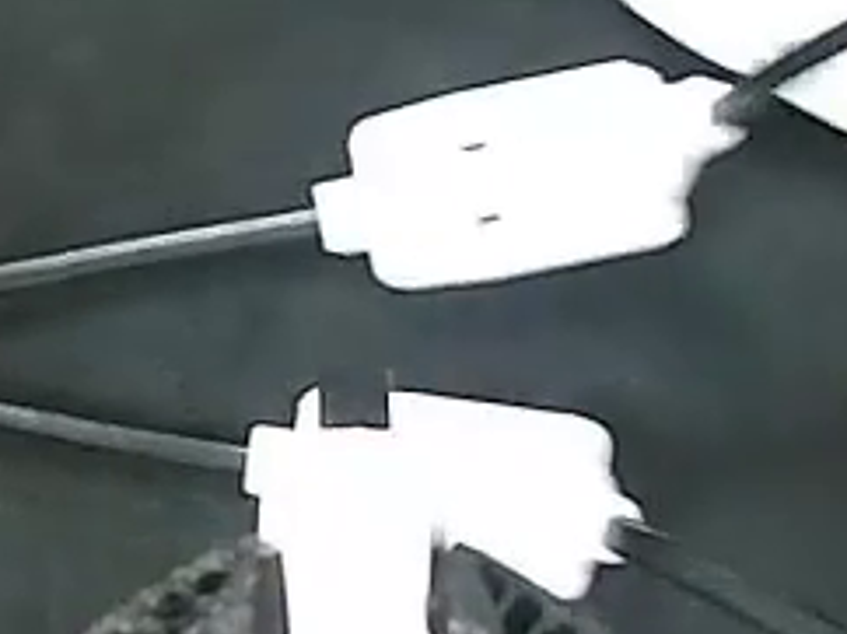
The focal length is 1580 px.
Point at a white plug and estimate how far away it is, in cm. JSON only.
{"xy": [554, 169], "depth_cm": 24.6}
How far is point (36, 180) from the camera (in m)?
0.267
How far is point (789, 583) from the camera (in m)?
0.271
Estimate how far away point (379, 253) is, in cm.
25.7
